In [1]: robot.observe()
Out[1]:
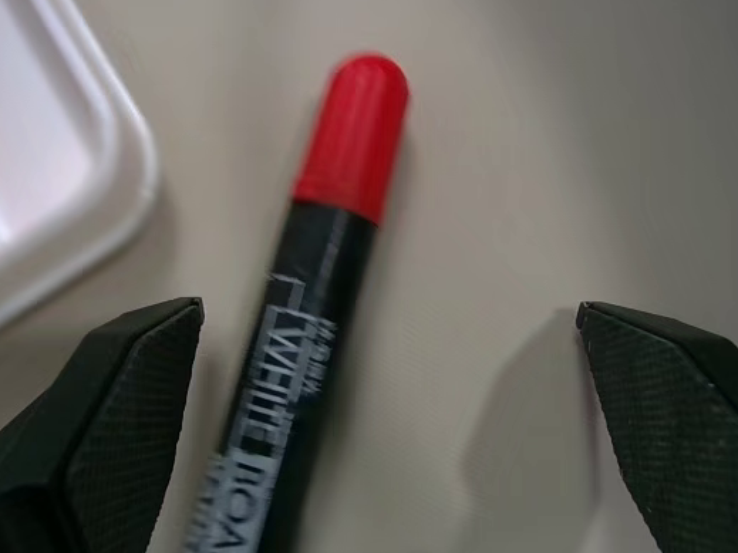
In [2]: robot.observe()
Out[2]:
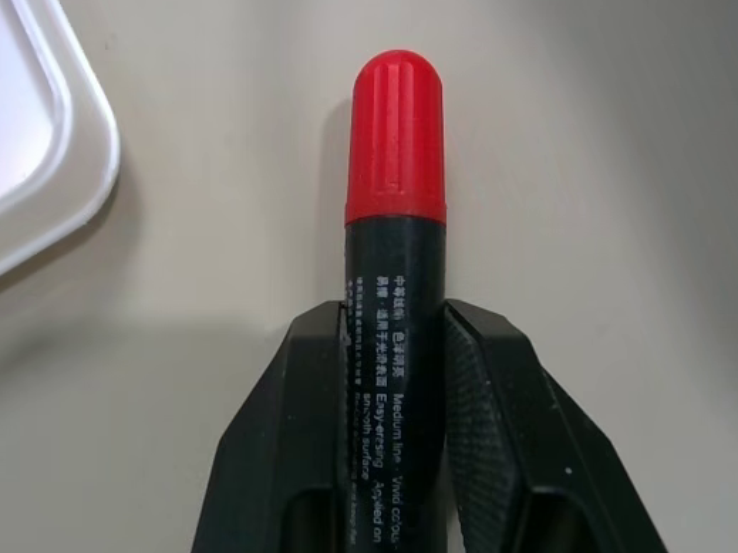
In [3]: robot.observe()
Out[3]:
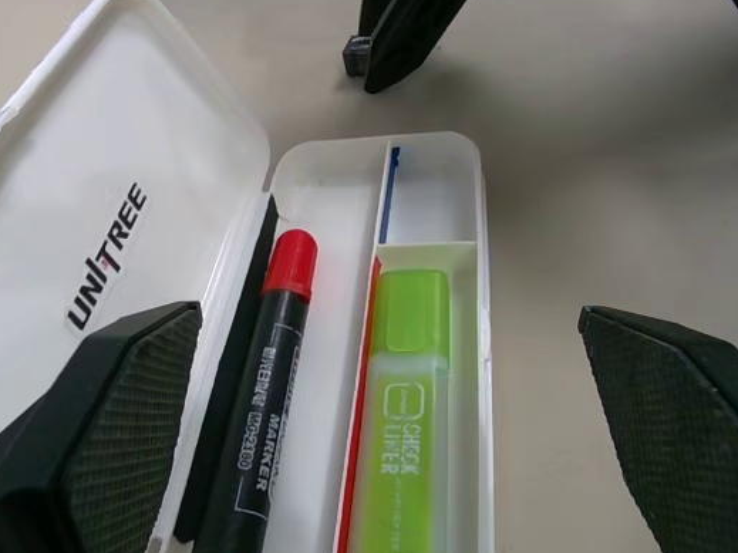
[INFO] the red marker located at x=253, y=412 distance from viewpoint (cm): 17
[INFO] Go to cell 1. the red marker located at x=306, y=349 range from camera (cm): 9
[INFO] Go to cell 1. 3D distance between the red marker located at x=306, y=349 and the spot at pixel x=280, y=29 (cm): 7
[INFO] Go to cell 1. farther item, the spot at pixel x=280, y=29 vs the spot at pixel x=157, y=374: spot at pixel x=280, y=29
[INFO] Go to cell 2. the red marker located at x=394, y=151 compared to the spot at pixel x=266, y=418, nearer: spot at pixel x=266, y=418
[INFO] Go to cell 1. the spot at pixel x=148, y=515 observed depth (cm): 8
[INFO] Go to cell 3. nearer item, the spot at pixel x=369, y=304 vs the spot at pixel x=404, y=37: spot at pixel x=369, y=304
